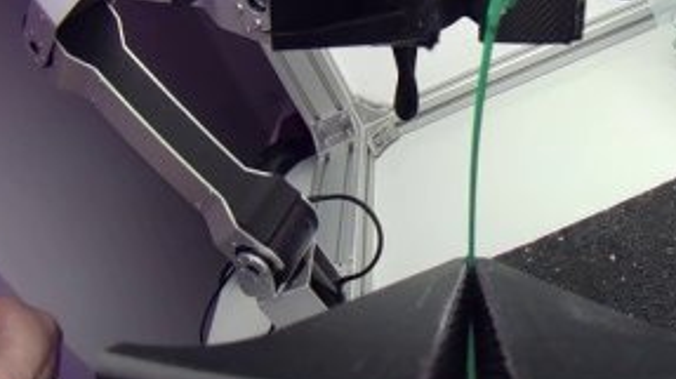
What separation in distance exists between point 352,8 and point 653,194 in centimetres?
39.7

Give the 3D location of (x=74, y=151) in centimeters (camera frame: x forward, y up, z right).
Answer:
(160.8, 9.5, -87.7)

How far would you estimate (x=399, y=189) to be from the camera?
694mm

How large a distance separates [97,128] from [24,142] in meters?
0.332

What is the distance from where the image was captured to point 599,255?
1.350 feet

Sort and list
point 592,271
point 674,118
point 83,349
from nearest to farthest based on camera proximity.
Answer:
point 592,271 < point 674,118 < point 83,349

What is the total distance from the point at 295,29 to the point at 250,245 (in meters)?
0.296

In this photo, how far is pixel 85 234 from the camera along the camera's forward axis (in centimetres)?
155.5

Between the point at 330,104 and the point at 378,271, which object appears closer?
the point at 378,271

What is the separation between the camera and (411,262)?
0.560m

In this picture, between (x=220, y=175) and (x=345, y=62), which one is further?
(x=345, y=62)

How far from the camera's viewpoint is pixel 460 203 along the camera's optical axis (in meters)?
0.595

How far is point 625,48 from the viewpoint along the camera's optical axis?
66.9cm

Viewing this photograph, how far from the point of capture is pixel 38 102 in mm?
1514

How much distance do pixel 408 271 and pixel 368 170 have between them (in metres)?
0.224

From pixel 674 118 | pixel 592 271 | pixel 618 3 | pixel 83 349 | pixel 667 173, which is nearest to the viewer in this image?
pixel 592 271

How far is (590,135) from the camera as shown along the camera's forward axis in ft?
1.847

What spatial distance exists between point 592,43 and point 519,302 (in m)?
0.753

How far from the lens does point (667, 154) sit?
0.464 meters

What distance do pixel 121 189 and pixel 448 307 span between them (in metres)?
1.846

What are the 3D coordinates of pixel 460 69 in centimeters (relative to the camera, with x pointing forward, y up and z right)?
(78.4, 18.3, 18.4)

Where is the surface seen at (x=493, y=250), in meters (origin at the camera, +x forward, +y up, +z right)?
(0.502, -0.061, 0.148)

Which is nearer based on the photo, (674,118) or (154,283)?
(674,118)
